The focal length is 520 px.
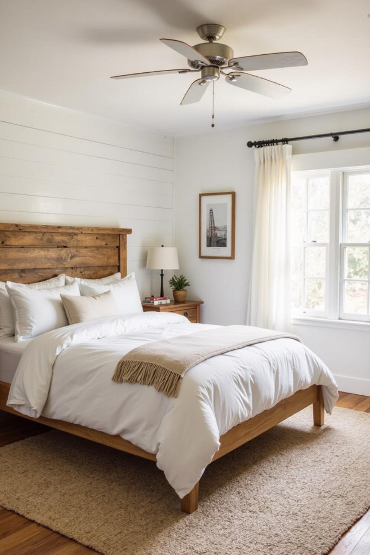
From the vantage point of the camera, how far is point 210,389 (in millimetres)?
2678

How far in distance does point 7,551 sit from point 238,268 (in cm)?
363

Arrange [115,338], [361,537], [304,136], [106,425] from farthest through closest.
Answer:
[304,136], [115,338], [106,425], [361,537]

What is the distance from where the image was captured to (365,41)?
3115 millimetres

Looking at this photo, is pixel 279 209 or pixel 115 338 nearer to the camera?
pixel 115 338

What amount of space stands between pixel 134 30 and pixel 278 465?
8.88 feet

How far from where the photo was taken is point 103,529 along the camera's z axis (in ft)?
8.07

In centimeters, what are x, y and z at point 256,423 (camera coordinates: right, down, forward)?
(43, 88, 312)

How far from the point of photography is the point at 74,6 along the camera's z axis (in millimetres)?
2674

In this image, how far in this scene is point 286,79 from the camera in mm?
3838

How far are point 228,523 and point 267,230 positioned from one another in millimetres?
3078

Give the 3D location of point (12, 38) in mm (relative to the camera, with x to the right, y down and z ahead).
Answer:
(-1027, -1421, 3090)

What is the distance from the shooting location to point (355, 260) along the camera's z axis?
4730 mm

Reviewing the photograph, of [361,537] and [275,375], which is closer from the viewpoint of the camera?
[361,537]

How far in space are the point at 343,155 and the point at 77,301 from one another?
2651 millimetres

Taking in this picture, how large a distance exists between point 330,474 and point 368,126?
117 inches

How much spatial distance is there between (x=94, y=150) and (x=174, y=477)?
333 cm

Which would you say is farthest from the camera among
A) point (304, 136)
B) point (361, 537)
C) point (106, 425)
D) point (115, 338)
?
point (304, 136)

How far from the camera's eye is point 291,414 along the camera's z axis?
3.54 meters

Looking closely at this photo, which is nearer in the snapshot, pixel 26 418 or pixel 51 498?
pixel 51 498

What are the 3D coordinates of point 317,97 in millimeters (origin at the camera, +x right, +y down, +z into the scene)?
(1107, -1502, 4316)

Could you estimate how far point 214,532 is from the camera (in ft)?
8.00

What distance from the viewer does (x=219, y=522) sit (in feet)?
8.29
